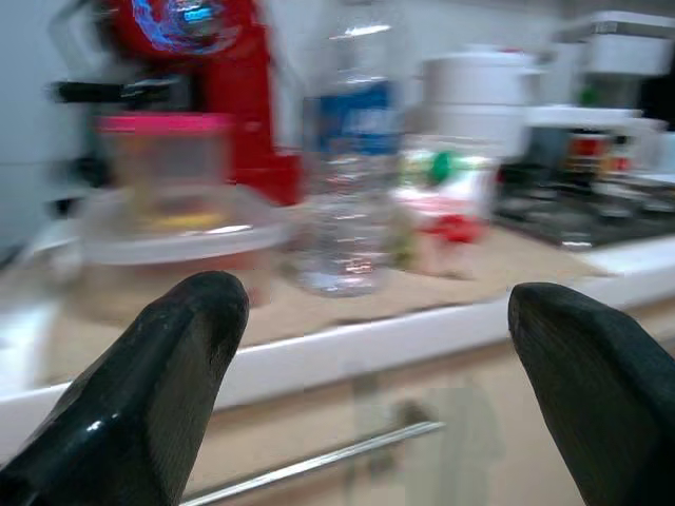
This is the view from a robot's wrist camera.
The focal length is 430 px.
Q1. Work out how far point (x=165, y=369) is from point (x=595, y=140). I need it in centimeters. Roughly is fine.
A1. ~97 cm

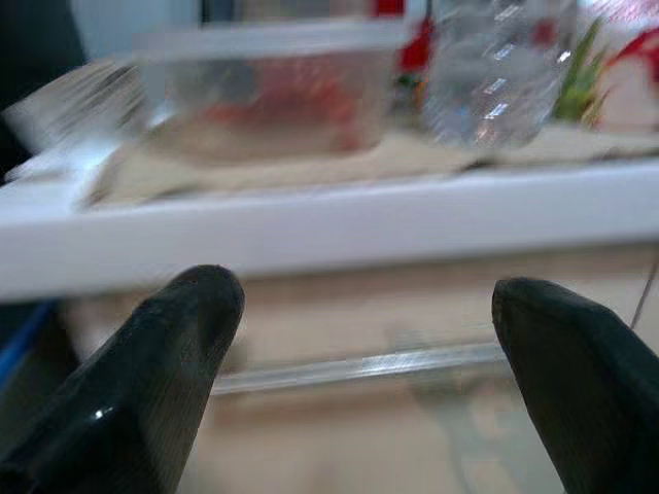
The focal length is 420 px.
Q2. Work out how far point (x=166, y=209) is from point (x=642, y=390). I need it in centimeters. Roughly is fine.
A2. ~16 cm

